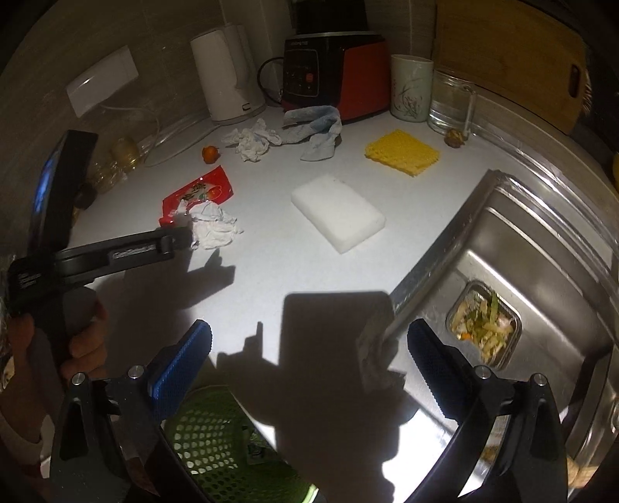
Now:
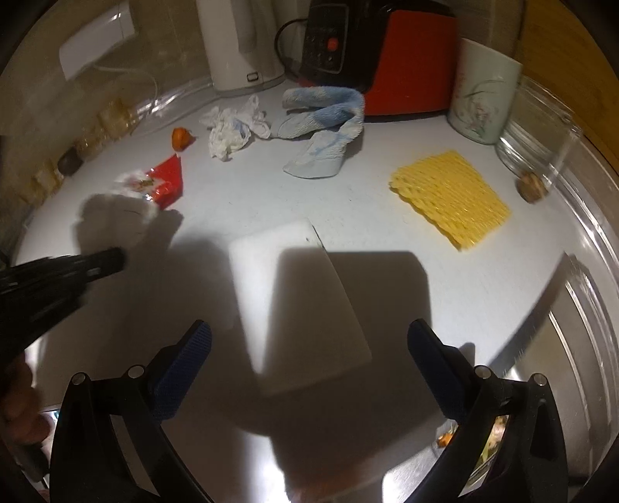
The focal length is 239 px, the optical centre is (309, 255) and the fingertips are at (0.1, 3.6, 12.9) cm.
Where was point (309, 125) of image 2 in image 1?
[308, 132]
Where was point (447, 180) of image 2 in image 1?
[397, 145]
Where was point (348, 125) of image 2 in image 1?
[334, 126]
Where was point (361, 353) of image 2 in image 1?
[379, 216]
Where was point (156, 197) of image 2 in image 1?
[212, 197]
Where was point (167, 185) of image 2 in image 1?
[218, 187]
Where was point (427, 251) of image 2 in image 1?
[394, 180]
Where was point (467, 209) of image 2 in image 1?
[413, 156]
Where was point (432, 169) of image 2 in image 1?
[387, 141]
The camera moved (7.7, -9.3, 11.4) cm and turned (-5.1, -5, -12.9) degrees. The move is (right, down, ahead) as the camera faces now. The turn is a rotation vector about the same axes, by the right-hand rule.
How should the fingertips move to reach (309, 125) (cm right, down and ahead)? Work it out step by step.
Same point in image 1: (308, 132)
Lens distortion: too large to triangulate
Estimated depth ≈ 22.7 cm
Right of the camera ≈ 0.0 cm
Down from the camera ≈ -13.7 cm
Offset = (right, down, depth) - fingertips = (0.0, -13.7, 22.7) - (0.1, 3.6, 12.9) = (-0.1, -17.3, 9.8) cm
If I closed now, would that point be between the fingertips? no
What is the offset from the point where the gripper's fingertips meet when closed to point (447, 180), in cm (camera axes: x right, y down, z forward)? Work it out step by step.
Same point in image 1: (397, 145)
Lens distortion: too large to triangulate
Estimated depth ≈ 17.8 cm
Right of the camera ≈ 12.1 cm
Down from the camera ≈ -6.6 cm
Offset = (right, down, depth) - fingertips = (12.1, -6.6, 17.8) - (0.1, 3.6, 12.9) = (12.0, -10.2, 4.9) cm
If I closed now, would that point be between the fingertips? no
